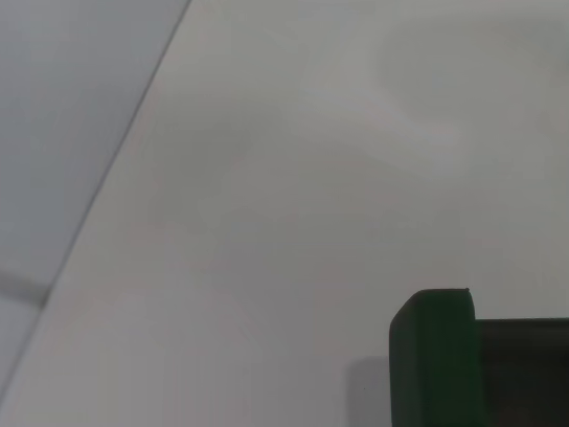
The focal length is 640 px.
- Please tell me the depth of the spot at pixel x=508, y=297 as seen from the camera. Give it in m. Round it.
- 0.31 metres.
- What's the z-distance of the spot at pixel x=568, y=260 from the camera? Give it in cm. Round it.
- 31 centimetres.
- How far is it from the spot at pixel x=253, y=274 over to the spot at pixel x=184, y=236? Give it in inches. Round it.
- 2 inches.
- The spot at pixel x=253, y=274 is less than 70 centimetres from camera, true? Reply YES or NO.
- YES.
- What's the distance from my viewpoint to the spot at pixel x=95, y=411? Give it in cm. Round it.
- 35 centimetres.
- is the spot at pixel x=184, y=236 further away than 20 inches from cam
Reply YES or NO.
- NO.
